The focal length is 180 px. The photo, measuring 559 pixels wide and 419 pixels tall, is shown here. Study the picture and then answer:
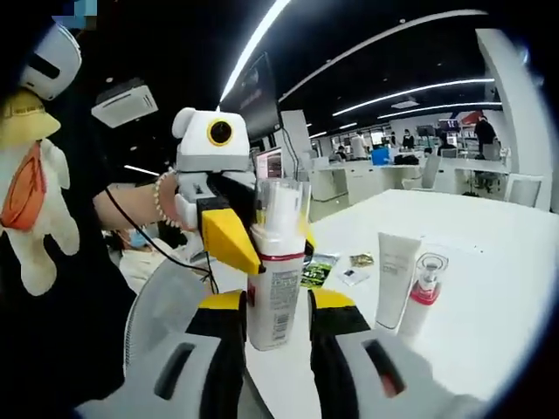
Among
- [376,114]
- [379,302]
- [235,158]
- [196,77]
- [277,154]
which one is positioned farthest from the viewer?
[376,114]

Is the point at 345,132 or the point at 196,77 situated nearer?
the point at 196,77

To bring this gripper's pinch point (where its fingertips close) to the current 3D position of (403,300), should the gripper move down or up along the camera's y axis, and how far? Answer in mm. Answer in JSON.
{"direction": "down", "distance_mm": 66}

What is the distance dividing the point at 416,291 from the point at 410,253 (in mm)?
50

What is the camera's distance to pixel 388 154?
246.2 cm

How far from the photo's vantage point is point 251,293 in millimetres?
101

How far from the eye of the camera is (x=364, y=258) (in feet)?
1.534

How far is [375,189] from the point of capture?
2527 mm

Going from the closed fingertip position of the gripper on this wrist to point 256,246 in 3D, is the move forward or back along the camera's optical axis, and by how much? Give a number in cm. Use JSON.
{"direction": "back", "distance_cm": 3.1}

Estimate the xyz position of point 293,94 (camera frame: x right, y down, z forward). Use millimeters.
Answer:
(384, -2670, 3675)

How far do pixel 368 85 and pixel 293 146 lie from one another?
242.8 centimetres

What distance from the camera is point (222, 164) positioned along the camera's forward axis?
0.180 metres

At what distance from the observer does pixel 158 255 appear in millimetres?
658

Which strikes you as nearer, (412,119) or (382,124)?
(412,119)

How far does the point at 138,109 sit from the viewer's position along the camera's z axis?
1.957 metres

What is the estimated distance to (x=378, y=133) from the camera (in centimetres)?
488.4

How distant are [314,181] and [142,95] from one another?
11.744ft

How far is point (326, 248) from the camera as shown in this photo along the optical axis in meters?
0.592

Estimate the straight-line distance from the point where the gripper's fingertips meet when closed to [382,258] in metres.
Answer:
0.151

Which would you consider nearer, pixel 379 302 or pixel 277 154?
pixel 379 302

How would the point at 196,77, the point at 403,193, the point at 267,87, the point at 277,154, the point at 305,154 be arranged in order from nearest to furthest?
the point at 267,87, the point at 277,154, the point at 403,193, the point at 196,77, the point at 305,154

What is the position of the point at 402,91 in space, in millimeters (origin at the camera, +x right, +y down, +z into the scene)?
(3140, -2988, 3116)

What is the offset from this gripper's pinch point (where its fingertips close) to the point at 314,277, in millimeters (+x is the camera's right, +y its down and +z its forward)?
(86, 119, 323)

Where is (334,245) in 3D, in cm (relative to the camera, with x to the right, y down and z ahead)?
(19.4, 12.1, 59.4)

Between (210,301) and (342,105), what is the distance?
219.28 inches

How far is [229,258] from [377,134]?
6286mm

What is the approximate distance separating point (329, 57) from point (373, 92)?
198.8 centimetres
